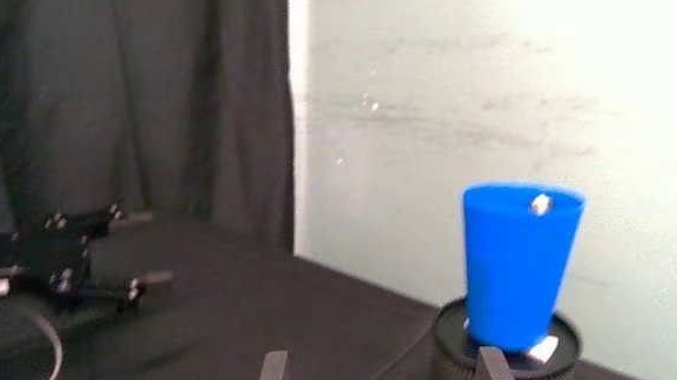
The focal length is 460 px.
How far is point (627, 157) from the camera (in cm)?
61.5
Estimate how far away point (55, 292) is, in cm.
30.4
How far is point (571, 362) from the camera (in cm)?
24.2
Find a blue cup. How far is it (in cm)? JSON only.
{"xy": [518, 239], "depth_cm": 22.5}
